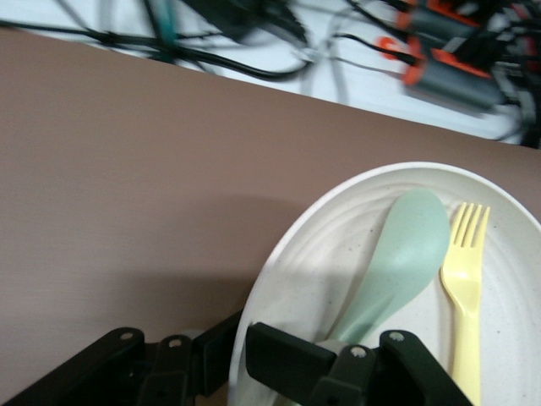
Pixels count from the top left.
What's the length of the vector from point x=486, y=155 to point x=63, y=367 (cm)? Roughly 35.0 cm
I need the actual distance from point x=357, y=76 to point x=15, y=265, not the on-screen one. Report lengths in cm. Roughly 30.1 cm
What depth would a depth sensor at the camera report for point x=466, y=351 (cm)? Roughly 16.5 cm
Could you estimate how much farther point x=447, y=232 is from the camera than point x=63, y=367 (cm)? Roughly 7.4 cm
How far back is point x=486, y=155 relative to point x=15, y=265, as seen by the camera (cm)? Roughly 12.8 cm
Which is closer: point x=357, y=76, point x=119, y=116? Point x=119, y=116
Say how far point x=447, y=232 is from point x=466, y=351. Report lengths in cm. Roughly 6.2 cm
